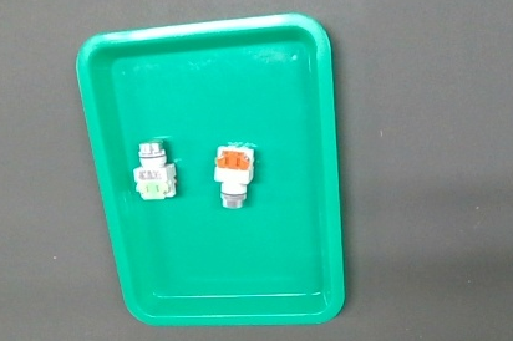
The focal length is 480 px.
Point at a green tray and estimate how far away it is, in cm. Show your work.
Location: (199, 88)
Opposite edges: (201, 24), (222, 324)
Span in the image = √((222 - 201)² + (324 - 24)²) = 301 px
Actual span ≈ 33.3 cm
Depth = focal length · actual span / span in the image = 480 · 33.3 / 301 = 53.1 cm
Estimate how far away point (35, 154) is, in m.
0.567
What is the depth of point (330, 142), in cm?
48.6
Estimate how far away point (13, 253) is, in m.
0.613
